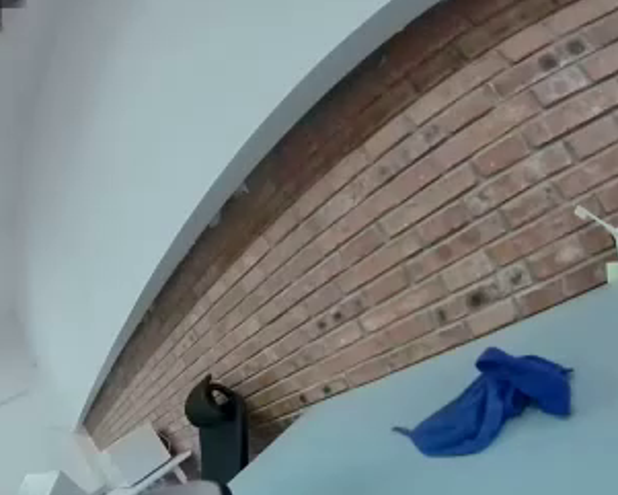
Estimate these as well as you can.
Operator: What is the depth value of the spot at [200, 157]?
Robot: 34.2 in.
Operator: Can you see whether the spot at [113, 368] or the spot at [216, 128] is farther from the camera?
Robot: The spot at [113, 368].
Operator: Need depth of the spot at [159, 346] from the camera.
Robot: 54.5 in.
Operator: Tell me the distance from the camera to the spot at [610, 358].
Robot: 11.0 in.
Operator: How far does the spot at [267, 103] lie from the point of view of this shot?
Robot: 28.8 in.
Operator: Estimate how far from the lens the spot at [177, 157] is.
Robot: 36.2 in.
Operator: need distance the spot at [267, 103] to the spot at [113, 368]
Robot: 75.4 in.
